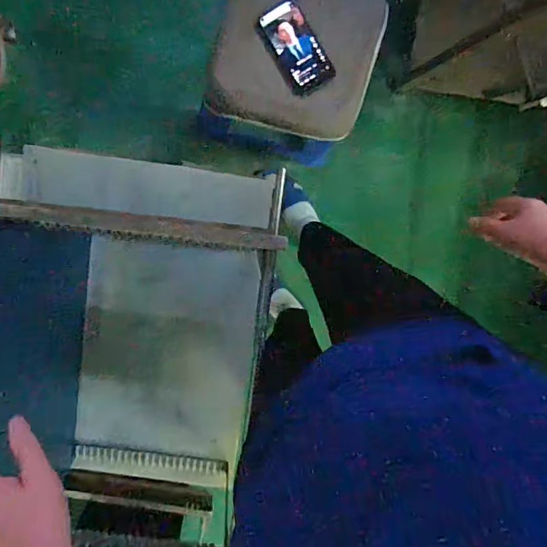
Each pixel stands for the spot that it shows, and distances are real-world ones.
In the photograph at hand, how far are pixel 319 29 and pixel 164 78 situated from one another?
1.042 feet

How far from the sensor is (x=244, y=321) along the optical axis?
856mm

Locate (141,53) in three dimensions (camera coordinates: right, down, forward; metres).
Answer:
(-0.260, -0.433, 0.829)

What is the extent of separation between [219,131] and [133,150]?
18.6cm

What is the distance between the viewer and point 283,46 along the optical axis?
2.641 feet

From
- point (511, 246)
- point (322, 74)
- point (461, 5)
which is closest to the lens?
point (511, 246)

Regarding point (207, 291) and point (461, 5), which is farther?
point (461, 5)

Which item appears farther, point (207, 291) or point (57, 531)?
point (207, 291)

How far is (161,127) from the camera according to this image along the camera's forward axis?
0.908 m

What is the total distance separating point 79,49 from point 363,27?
53.5 cm

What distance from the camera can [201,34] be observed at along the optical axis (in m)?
0.821

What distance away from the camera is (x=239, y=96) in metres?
0.876

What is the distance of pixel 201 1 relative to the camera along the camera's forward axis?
2.585ft

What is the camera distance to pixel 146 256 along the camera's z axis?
2.692 ft

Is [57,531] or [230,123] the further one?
[230,123]

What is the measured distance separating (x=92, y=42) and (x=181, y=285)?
489mm

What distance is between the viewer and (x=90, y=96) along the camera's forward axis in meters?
0.831

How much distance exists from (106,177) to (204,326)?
0.355 metres

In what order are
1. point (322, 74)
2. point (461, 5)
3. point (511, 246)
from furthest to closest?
point (461, 5) > point (322, 74) > point (511, 246)

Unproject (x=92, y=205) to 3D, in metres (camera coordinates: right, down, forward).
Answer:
(-0.363, -0.137, 0.861)

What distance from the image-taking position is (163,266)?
832 mm

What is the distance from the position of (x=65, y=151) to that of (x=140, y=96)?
18.8 cm

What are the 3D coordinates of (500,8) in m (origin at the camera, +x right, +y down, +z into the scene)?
(0.509, -0.601, 1.006)
